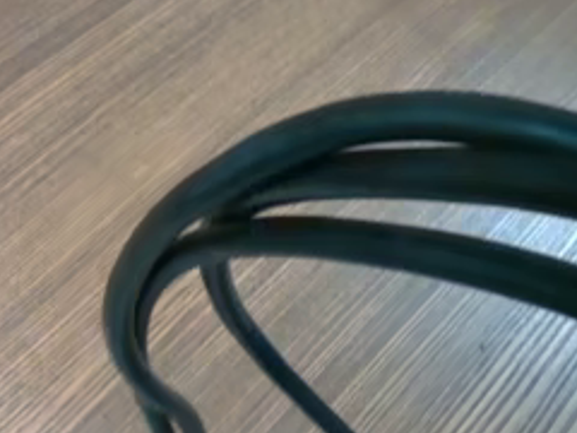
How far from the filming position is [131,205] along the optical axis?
0.398 metres

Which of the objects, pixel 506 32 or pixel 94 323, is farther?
pixel 506 32

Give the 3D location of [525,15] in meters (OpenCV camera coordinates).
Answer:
(0.149, -0.126, 0.484)

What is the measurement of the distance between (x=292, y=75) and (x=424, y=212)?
4.24 inches

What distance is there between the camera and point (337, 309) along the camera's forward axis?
38.4 cm

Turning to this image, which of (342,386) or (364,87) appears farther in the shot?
(364,87)

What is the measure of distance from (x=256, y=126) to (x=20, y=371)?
0.171 m

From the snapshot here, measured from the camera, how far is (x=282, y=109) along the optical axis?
17.03 inches

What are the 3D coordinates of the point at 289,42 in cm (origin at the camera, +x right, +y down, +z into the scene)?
(0.2, -9.9, 45.3)

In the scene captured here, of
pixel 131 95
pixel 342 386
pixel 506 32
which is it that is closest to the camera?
pixel 342 386

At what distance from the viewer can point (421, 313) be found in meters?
0.387

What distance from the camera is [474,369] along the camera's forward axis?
0.377 metres

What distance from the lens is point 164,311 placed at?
37.3cm

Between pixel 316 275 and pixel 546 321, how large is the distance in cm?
12.2

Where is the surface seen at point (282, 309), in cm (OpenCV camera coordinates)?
(-0.2, 4.5, 38.1)

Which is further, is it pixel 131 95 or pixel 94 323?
pixel 131 95

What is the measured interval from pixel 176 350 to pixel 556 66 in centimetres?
28.4

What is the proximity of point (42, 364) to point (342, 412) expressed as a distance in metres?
0.138

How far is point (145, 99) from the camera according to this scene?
0.426 m

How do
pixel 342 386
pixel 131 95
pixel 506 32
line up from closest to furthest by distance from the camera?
1. pixel 342 386
2. pixel 131 95
3. pixel 506 32

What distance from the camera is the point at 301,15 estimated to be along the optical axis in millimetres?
463

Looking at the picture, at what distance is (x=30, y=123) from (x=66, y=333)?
114 mm

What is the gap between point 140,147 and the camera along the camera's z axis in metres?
0.412
